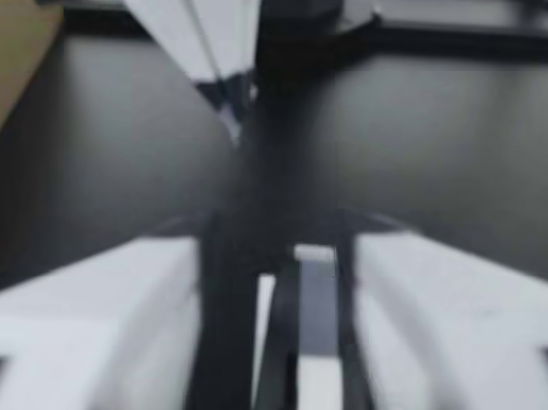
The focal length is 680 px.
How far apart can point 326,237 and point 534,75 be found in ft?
1.026

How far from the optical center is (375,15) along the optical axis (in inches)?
26.58

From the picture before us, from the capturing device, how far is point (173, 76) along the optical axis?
24.08 inches

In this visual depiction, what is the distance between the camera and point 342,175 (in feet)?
1.697

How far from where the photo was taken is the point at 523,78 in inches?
25.08

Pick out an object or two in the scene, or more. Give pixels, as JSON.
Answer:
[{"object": "dispenser", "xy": [319, 336]}]

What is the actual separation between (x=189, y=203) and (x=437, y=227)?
17.7cm

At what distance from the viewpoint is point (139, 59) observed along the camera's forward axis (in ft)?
2.069

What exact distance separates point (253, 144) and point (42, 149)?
16.3 cm

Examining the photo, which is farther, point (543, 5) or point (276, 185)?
point (543, 5)

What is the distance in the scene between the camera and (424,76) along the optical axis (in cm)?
63.1

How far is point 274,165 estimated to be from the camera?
0.523 m

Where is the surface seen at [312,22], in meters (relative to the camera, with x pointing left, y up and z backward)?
(-0.037, 0.178, -0.653)

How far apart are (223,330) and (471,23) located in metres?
0.478

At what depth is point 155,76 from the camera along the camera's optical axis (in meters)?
0.610

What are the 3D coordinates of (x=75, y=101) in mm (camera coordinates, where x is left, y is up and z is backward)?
(168, 88, -576)

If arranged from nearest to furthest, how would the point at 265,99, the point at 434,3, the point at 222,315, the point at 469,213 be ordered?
the point at 222,315, the point at 469,213, the point at 265,99, the point at 434,3

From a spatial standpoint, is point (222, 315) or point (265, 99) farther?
point (265, 99)
